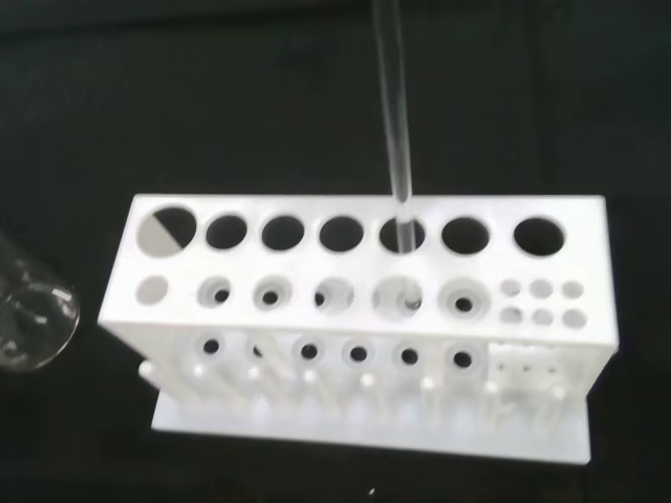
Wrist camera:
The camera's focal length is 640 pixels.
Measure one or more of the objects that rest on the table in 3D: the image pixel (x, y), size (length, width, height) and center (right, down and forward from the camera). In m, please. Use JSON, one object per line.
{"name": "white test tube rack", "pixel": [293, 318], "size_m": [0.225, 0.134, 0.091], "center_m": [0.011, 0.024, 0.330]}

